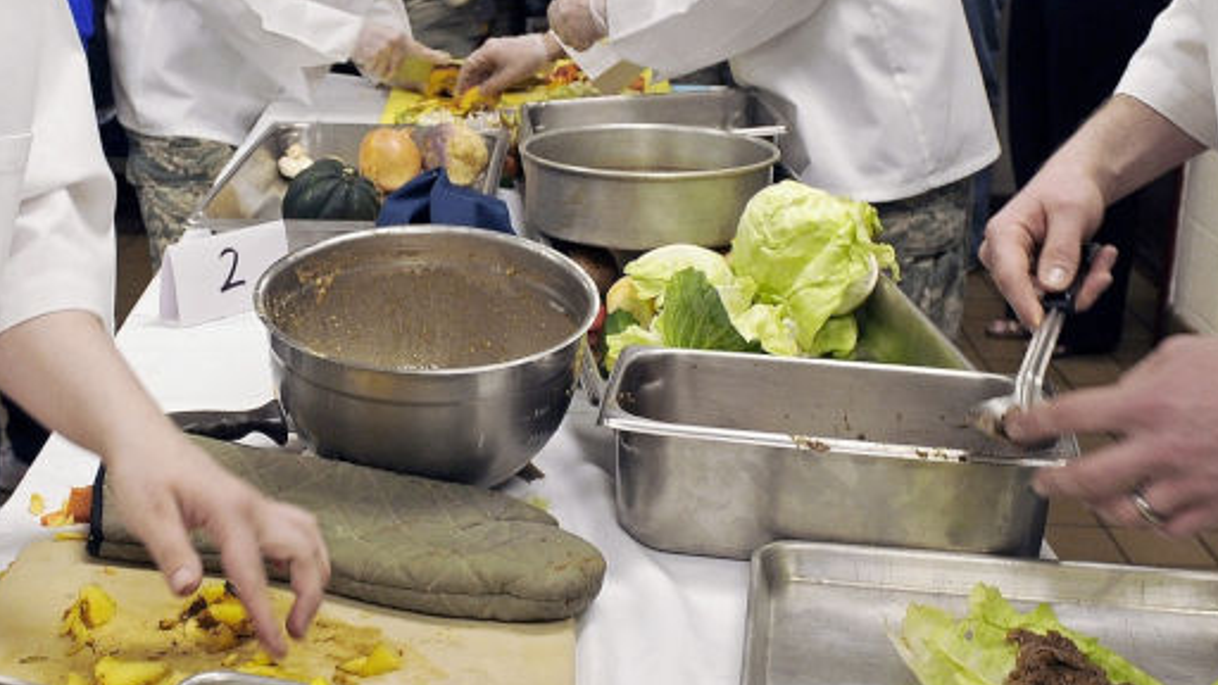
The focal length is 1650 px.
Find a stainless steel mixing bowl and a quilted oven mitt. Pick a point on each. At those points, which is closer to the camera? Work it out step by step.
Stainless steel mixing bowl: at (427, 348), depth ≈ 152.4 cm
Quilted oven mitt: at (405, 541), depth ≈ 126.1 cm
Depths: 126.1 < 152.4
Answer: quilted oven mitt
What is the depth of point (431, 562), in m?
1.236
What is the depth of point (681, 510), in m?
1.368
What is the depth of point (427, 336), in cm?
153.1
